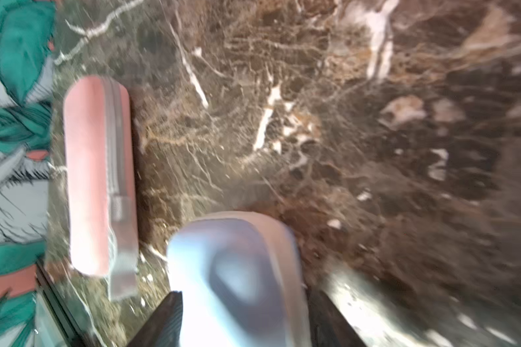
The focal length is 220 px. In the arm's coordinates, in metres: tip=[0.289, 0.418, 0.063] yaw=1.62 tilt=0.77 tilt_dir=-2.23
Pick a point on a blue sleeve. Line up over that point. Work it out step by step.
Blue sleeve: pixel (239, 269)
Where the gripper would land: (248, 296)
Error right in the image: about -0.006 m
Error up in the image: about 0.009 m
Image right, in the arm's axes = (cos(yaw), sin(yaw)) = (cos(1.62), sin(1.62)) = (-0.049, 0.999)
Image up, in the arm's axes = (-sin(yaw), cos(yaw)) = (-0.999, -0.049)
Move = error right * image right + error up * image up = -0.006 * (-0.049, 0.999) + 0.009 * (-0.999, -0.049) = (-0.009, -0.006) m
Target = tip + move = (0.289, 0.418) + (-0.009, -0.006) = (0.280, 0.412) m
Length of the move = sqrt((-0.009)^2 + (-0.006)^2) = 0.011 m
Lined up to begin with (within 0.02 m)? 0.011 < 0.02, so yes
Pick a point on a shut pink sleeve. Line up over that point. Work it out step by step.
Shut pink sleeve: pixel (88, 173)
Where the gripper would land: (248, 296)
Error right in the image: about -0.172 m
Error up in the image: about 0.049 m
Image right, in the arm's axes = (cos(yaw), sin(yaw)) = (cos(1.62), sin(1.62)) = (-0.049, 0.999)
Image up, in the arm's axes = (-sin(yaw), cos(yaw)) = (-0.999, -0.049)
Move = error right * image right + error up * image up = -0.172 * (-0.049, 0.999) + 0.049 * (-0.999, -0.049) = (-0.041, -0.174) m
Target = tip + move = (0.289, 0.418) + (-0.041, -0.174) = (0.248, 0.244) m
Length of the move = sqrt((-0.041)^2 + (-0.174)^2) = 0.179 m
Lined up to begin with (within 0.02 m)? 0.179 >= 0.02, so no
